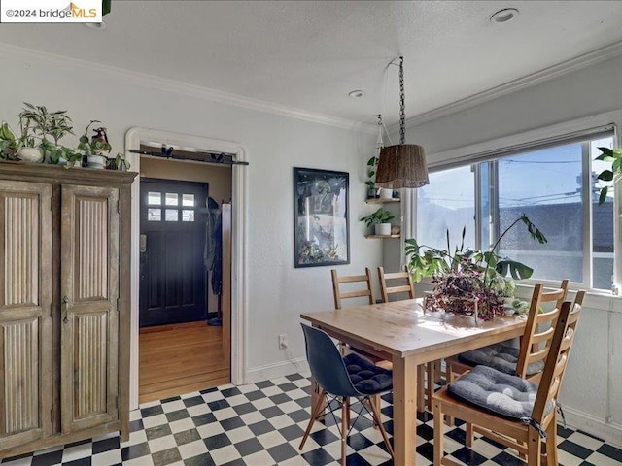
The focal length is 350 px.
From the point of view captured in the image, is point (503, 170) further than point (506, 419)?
Yes

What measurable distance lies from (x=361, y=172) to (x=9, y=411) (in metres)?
3.40

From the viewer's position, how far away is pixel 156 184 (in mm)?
4992

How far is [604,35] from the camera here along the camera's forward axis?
2141mm

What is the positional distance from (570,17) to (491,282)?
1625mm

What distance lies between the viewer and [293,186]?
3443mm

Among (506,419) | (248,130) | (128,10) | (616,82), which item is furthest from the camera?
(248,130)

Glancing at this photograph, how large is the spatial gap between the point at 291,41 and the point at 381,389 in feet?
6.98

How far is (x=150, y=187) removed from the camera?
16.3 ft

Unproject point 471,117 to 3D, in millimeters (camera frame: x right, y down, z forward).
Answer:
(1443, -1033, 3182)

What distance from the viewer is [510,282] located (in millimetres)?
2521

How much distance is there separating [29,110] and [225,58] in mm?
1362

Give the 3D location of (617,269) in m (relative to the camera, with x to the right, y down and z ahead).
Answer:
(1.97, 0.23, 2.27)

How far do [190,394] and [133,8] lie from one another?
2.75m

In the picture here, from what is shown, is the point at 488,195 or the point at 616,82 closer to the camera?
the point at 616,82

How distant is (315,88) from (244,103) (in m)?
0.67

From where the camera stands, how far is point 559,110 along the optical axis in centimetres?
258

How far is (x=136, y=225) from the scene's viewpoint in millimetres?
2725

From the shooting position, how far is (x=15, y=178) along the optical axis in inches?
75.6

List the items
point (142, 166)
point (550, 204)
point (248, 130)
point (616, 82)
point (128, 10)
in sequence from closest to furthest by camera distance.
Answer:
point (128, 10)
point (616, 82)
point (550, 204)
point (248, 130)
point (142, 166)

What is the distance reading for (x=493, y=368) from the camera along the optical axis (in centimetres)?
217

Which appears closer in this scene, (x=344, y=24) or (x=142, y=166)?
(x=344, y=24)

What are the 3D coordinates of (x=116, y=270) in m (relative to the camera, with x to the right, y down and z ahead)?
(-1.21, 0.23, 2.21)
